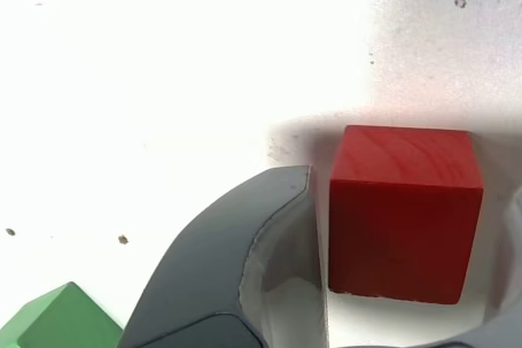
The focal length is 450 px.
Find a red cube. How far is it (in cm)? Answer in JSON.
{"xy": [402, 230], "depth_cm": 12.1}
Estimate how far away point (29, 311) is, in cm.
21.5
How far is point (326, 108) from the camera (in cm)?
15.0
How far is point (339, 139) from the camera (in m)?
0.155
